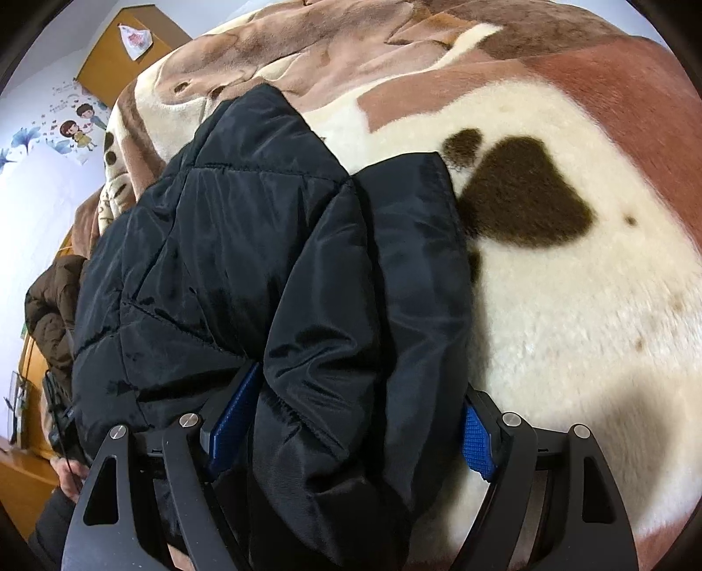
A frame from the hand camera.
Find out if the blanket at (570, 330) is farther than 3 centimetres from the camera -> Yes
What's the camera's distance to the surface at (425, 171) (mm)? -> 100 millimetres
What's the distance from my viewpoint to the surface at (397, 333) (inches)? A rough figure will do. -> 4 inches
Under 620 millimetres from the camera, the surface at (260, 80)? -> Yes
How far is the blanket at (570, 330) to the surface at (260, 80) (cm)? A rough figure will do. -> 55 centimetres
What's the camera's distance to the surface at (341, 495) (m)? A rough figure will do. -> 0.07 metres
